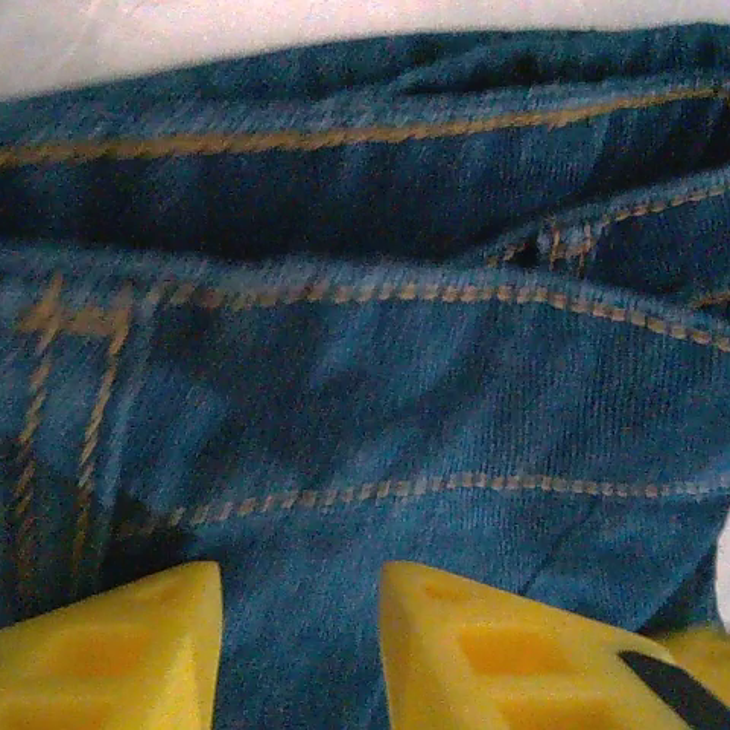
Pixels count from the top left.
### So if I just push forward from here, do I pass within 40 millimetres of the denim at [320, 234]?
nope

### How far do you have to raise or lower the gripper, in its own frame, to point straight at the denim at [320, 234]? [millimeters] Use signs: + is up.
50

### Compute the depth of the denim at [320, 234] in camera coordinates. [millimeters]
93

